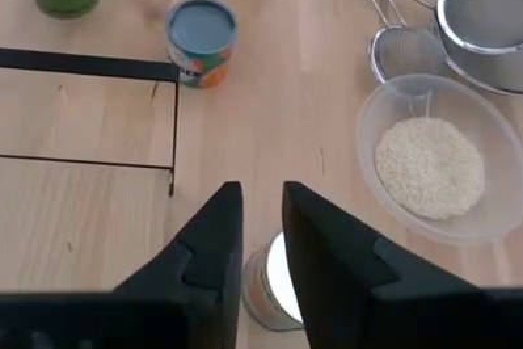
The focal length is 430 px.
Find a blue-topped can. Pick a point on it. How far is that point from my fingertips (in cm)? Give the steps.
Where the fingertips would meet: at (267, 204), depth ≈ 10.9 cm
Blue-topped can: at (199, 19), depth ≈ 38.9 cm
Ahead = object depth - fingertip depth = 38.9 - 10.9 = 28.0 cm
Right of the fingertips ≈ -3.5 cm
Down from the fingertips ≈ -12.2 cm
Straight-line distance = sqrt(ahead^2 + right^2 + down^2) = sqrt(28.0^2 + (-3.5)^2 + (-12.2)^2) = 30.7 cm
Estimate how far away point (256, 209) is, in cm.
37.2
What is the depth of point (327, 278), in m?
0.07
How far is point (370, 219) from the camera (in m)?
0.38
